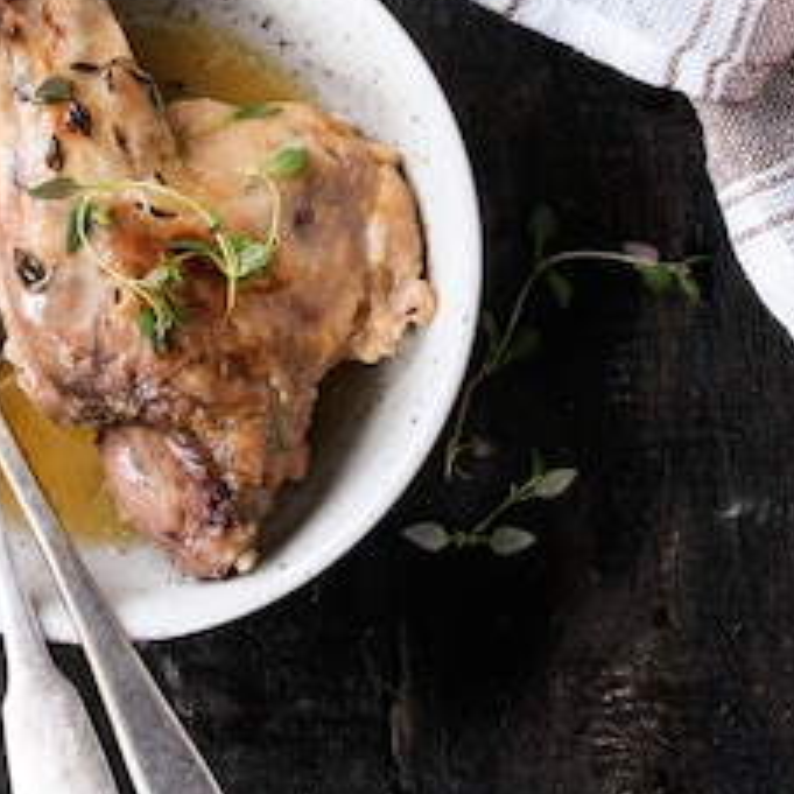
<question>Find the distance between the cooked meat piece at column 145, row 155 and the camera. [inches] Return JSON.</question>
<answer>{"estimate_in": 37.9}</answer>
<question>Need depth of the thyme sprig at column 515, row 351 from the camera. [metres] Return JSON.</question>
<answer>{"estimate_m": 1.038}</answer>
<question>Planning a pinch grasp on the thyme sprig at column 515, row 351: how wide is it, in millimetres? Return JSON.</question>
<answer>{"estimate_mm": 38}</answer>
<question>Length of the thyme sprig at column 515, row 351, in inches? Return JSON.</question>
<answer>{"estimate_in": 3.4}</answer>
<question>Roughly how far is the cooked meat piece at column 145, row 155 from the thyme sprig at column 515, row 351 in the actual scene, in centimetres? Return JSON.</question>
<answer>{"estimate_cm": 13.0}</answer>
